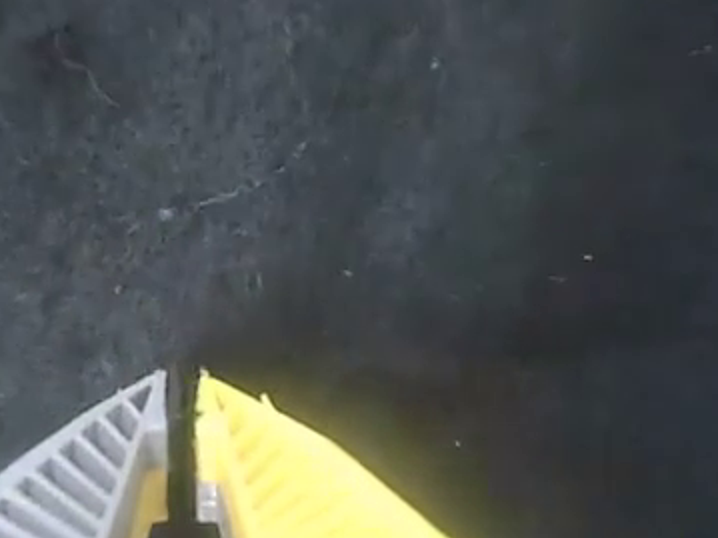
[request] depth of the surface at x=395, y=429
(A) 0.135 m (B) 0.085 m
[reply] (A)
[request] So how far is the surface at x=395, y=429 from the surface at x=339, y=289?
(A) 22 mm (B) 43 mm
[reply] (A)
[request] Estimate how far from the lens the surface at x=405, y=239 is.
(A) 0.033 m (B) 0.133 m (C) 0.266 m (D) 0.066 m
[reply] (B)
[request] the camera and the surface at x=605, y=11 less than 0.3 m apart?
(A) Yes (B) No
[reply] (A)
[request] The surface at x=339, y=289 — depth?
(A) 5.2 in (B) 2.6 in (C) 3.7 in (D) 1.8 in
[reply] (A)
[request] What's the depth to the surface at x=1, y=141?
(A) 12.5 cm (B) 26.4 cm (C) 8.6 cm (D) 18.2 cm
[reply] (A)
